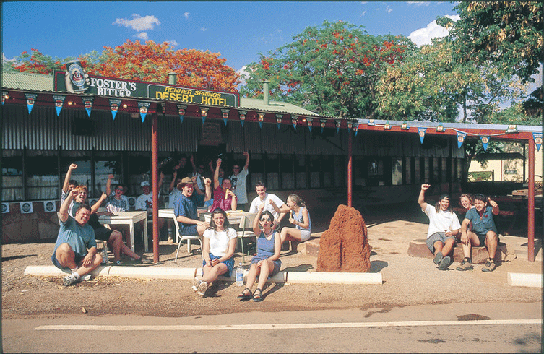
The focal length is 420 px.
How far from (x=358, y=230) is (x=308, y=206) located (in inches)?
321

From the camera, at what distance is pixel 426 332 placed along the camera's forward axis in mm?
4562

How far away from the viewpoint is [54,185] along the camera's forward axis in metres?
10.3

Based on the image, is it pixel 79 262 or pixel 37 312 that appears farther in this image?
pixel 79 262

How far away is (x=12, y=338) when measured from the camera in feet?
14.6

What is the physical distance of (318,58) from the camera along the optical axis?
24.4 meters

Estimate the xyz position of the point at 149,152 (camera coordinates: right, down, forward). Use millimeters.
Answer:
(-3338, -658, 11469)

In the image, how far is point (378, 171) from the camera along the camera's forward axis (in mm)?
17984

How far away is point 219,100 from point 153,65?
16502mm

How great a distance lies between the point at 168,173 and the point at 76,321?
693cm

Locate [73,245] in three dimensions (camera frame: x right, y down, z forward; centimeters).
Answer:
(-302, 105, 642)

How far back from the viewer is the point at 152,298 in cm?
594

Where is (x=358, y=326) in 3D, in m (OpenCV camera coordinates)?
(0.98, 1.69, 4.76)

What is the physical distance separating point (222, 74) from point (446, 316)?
88.9ft

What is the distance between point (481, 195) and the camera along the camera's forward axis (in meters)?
7.90

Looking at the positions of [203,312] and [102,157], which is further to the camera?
[102,157]

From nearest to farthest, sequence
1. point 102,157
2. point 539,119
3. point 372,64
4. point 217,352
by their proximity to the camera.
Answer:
point 217,352, point 102,157, point 372,64, point 539,119

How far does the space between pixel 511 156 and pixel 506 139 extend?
513 inches

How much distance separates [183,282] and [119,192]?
132 inches

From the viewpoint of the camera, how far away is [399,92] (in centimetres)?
2084

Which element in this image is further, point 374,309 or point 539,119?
point 539,119

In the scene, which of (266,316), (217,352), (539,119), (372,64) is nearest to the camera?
(217,352)

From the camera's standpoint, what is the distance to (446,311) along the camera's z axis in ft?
17.8
